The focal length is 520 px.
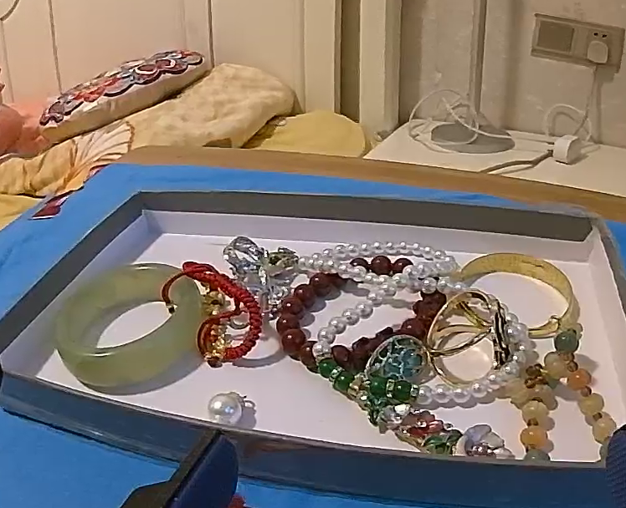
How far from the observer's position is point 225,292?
23.4cm

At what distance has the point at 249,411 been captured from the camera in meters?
0.203

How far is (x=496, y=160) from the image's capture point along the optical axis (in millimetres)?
807

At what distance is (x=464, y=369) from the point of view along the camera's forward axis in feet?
0.678

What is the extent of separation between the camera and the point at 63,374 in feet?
0.754

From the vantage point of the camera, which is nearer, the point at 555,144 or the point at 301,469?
the point at 301,469

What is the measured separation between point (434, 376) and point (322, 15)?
37.92 inches

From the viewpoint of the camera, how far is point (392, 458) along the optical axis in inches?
5.71

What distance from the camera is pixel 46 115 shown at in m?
0.958

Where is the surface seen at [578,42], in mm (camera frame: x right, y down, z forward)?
(485, -424, 838)

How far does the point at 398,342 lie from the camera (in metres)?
0.211

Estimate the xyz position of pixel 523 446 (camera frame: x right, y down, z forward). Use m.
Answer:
(0.076, 0.071, 0.170)

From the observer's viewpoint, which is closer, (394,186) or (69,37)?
(394,186)

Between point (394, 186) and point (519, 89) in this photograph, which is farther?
point (519, 89)

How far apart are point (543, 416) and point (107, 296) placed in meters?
0.222

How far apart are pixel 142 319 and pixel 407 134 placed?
803 mm

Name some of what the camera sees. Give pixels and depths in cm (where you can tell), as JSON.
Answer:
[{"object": "lamp pole", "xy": [479, 141], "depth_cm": 88.5}, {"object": "grey box tray", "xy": [404, 473], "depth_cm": 14.8}, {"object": "loose pearl", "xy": [224, 408], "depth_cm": 19.9}, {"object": "red cord bracelet", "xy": [242, 311]}, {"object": "green jade bangle", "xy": [128, 337]}, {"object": "gold bangle", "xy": [530, 279]}]

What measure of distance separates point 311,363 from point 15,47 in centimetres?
178.2
